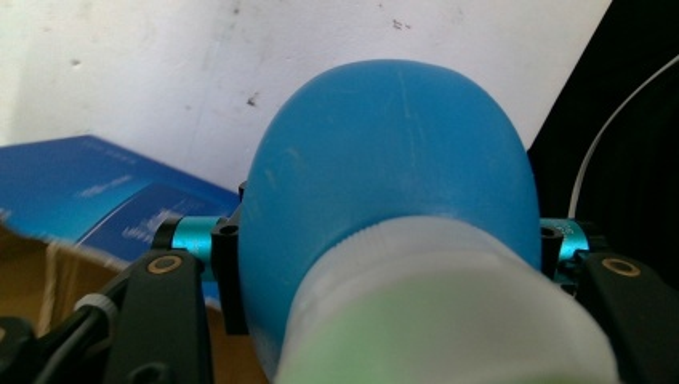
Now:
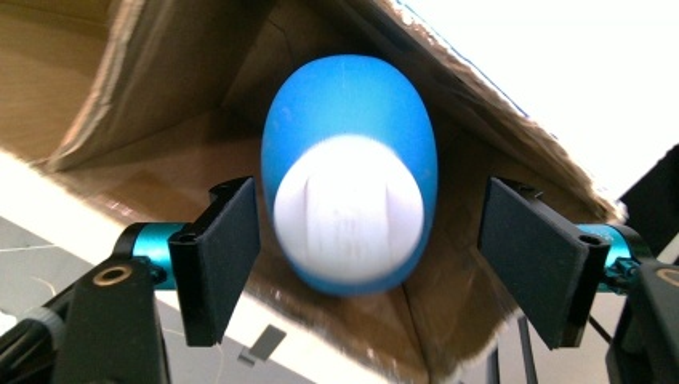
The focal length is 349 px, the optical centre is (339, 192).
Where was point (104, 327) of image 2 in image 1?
on the gripper
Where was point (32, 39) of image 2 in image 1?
[14, 279]
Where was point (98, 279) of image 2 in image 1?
on the gripper
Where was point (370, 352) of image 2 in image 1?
out of view
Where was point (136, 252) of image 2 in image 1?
on the gripper
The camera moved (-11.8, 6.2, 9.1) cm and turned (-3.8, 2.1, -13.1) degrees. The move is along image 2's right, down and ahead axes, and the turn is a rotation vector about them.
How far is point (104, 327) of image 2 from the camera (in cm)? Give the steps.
In image 1: it moves with the camera, so can't triangulate
Depth ≈ 5.4 cm
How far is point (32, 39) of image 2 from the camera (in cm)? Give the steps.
In image 1: (14, 279)
Lens distortion: small
Corrected for the turn = (14, 279) rotated by (3.8, -2.1, 13.1) degrees = (-17, 179)
Parallax in y = 179 − 39 = 140 px
Pixels from centre = 179 − 192 = -13 px
Depth = (focal length × move down − pixels from centre × move ahead) / parallax = (349 × 6.2 − (-13) × 9.1) / 140 = (2163.8 − (-118.3)) / 140 = 2282.1 / 140 = 16.3 cm
